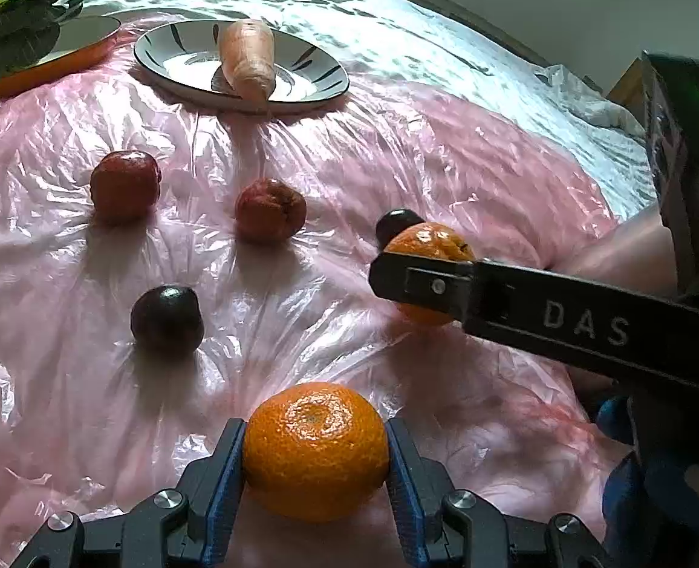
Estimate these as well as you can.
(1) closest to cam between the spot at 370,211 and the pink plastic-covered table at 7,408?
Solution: The pink plastic-covered table at 7,408.
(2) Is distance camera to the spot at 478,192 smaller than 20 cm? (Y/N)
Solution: N.
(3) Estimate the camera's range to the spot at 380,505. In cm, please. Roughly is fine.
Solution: About 12 cm.
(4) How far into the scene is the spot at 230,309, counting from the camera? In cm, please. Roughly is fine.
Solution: About 15 cm.
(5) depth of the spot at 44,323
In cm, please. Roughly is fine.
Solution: About 11 cm.
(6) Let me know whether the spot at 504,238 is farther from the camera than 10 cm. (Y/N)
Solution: Y.
